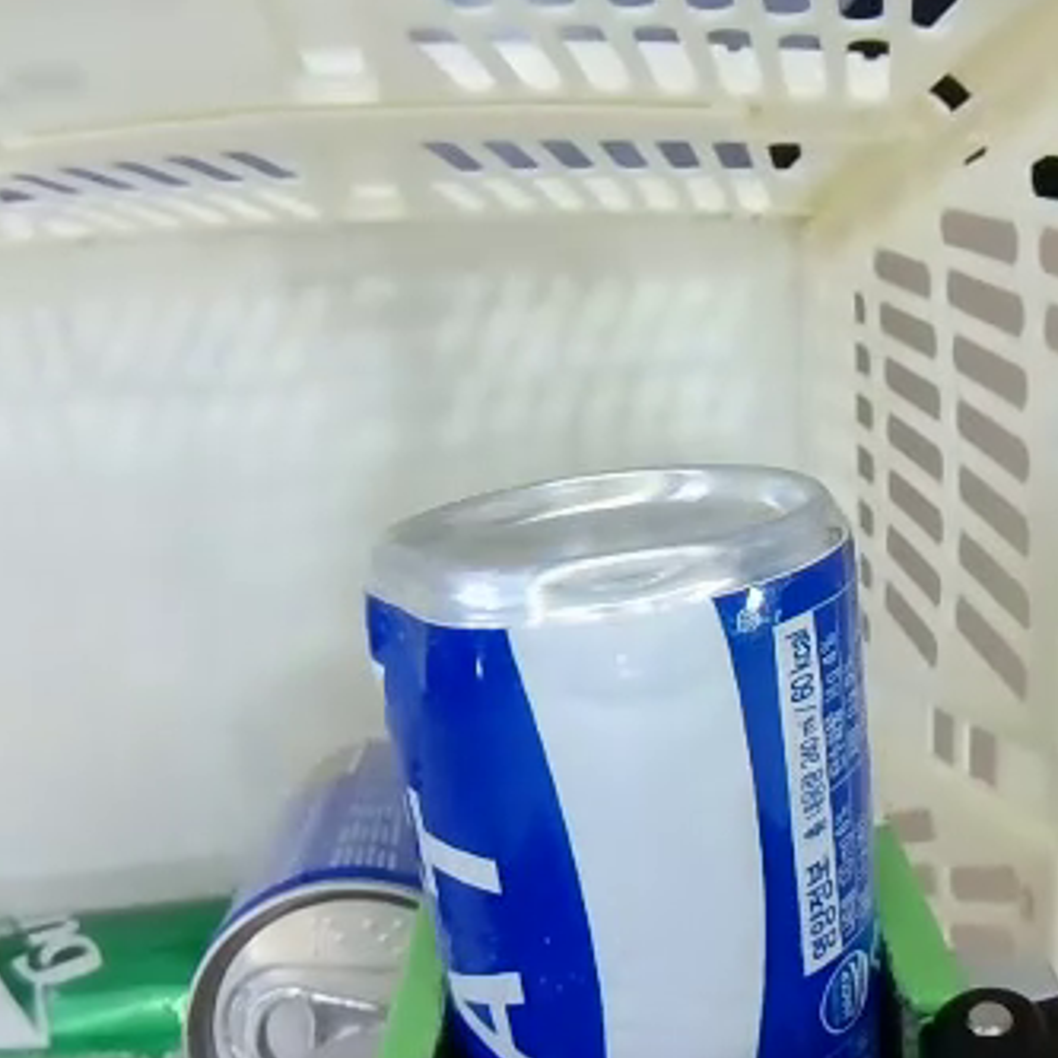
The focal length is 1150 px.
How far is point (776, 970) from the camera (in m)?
0.105
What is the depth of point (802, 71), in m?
0.172
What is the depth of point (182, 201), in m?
0.234
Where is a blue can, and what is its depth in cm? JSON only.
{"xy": [637, 849], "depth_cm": 10.1}
